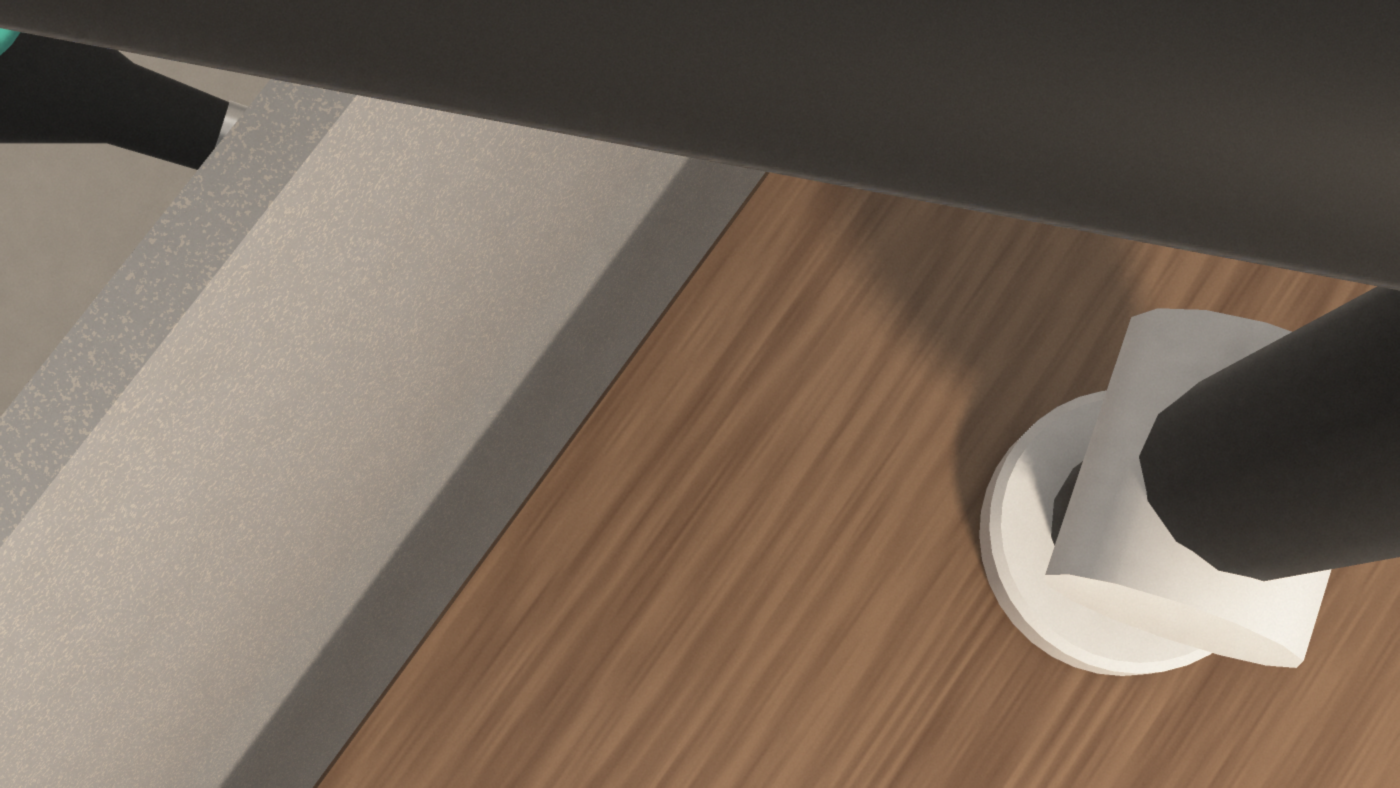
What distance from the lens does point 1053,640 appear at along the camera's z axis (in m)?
0.696

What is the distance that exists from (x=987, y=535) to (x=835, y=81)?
1.543ft

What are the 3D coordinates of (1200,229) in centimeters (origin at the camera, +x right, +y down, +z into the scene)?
(7.4, -2.4, 26.2)

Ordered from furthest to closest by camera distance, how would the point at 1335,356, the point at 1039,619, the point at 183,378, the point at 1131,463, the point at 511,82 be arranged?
the point at 1039,619 → the point at 1131,463 → the point at 183,378 → the point at 1335,356 → the point at 511,82

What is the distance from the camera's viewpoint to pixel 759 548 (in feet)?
2.417

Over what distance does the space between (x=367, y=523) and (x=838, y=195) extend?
246mm

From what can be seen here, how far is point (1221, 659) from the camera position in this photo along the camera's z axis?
727 mm

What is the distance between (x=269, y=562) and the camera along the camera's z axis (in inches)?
24.29

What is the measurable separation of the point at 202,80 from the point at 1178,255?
118.3 centimetres

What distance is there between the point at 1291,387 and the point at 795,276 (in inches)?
13.41

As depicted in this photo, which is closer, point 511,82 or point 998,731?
point 511,82

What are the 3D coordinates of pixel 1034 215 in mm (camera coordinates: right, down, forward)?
(53, -28, 276)

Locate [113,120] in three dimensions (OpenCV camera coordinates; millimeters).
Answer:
(-217, -101, 649)

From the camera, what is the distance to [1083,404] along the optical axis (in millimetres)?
712

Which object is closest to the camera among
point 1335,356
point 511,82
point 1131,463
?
point 511,82

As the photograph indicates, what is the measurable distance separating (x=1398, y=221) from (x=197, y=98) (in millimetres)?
513

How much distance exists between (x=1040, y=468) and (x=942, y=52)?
47.1 centimetres

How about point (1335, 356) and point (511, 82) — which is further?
point (1335, 356)

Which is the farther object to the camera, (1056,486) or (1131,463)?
(1056,486)

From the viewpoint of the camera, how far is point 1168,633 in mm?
612

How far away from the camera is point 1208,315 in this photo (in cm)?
56.9

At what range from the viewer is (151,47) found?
0.322 meters

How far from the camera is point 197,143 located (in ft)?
2.163
